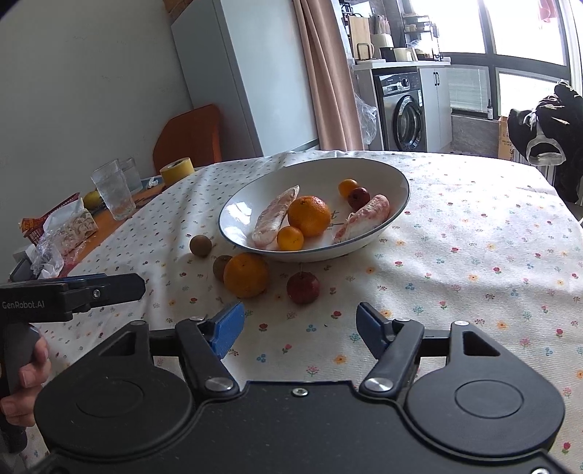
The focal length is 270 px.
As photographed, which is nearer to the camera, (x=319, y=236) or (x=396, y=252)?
(x=396, y=252)

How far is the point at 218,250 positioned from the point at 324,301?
0.483 ft

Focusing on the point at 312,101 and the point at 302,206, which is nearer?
the point at 302,206

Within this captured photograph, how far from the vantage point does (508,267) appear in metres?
0.181

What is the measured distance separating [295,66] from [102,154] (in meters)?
1.008

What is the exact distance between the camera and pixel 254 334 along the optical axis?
19.5cm

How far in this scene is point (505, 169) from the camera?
1.052 ft

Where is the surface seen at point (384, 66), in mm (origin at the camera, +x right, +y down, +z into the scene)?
(514, -1048, 1340)

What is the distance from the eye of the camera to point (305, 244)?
0.266 metres

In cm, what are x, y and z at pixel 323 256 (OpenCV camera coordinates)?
(1.8, 1.2, 21.5)

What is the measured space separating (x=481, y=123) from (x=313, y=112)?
6.058 feet

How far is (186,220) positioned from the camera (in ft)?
1.218

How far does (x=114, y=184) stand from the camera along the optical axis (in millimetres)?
469

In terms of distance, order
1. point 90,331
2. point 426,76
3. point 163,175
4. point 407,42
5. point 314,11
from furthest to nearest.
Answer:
point 407,42
point 426,76
point 314,11
point 163,175
point 90,331

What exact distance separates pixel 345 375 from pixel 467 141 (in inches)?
108.94

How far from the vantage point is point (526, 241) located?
0.644ft

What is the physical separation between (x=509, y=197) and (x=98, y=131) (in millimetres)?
1500

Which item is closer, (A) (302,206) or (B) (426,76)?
(A) (302,206)

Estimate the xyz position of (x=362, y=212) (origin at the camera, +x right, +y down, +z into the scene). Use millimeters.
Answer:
(56, -26, 238)

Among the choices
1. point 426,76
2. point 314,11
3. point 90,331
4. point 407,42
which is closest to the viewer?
point 90,331

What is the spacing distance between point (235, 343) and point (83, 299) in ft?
0.376

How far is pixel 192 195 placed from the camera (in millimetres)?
455

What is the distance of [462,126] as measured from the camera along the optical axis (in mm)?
2111
